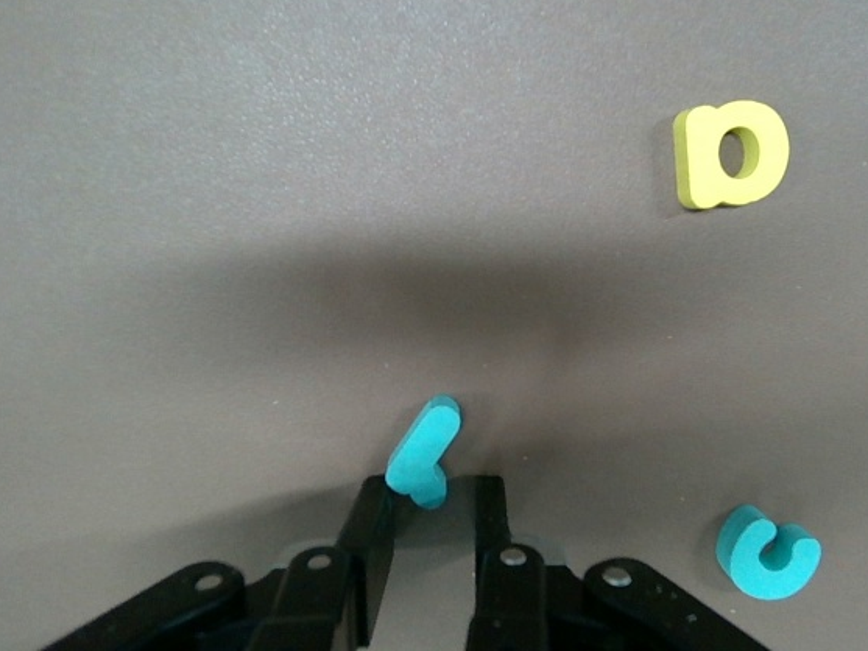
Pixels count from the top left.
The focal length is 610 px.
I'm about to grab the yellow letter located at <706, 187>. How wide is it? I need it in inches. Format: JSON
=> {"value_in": 1.1}
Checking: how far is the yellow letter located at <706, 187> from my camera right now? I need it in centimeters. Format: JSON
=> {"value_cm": 14.4}
